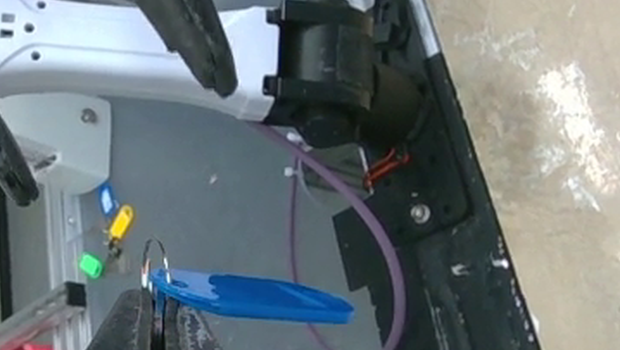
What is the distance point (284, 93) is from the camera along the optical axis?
0.479 metres

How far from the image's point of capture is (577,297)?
493mm

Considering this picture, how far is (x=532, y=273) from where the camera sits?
515 millimetres

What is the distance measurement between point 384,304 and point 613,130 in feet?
0.636

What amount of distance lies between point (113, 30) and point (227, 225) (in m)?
0.302

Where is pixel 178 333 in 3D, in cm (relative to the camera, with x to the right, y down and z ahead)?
(-2.0, 2.4, 11.3)

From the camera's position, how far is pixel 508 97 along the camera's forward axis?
555mm

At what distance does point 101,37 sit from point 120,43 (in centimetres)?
1.3

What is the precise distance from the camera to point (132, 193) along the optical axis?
2.773 ft

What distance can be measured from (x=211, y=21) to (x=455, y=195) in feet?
1.452

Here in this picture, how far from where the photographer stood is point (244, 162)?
720mm

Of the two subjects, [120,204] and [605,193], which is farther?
[120,204]

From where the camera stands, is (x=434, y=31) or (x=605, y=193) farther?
(x=434, y=31)

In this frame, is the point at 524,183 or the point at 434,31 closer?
the point at 524,183

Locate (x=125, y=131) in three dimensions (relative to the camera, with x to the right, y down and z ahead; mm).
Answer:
(-223, -52, 879)

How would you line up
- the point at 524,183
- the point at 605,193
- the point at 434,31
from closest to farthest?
1. the point at 605,193
2. the point at 524,183
3. the point at 434,31

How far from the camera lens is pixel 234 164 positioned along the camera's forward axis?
2.395 feet

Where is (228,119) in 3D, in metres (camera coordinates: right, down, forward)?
(-0.084, -0.055, 0.750)

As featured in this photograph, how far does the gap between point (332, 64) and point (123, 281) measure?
0.439m

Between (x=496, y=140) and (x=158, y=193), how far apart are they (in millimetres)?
390

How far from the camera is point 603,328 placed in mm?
479

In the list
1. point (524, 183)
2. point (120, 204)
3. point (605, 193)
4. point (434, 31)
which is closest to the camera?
point (605, 193)

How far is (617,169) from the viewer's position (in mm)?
495
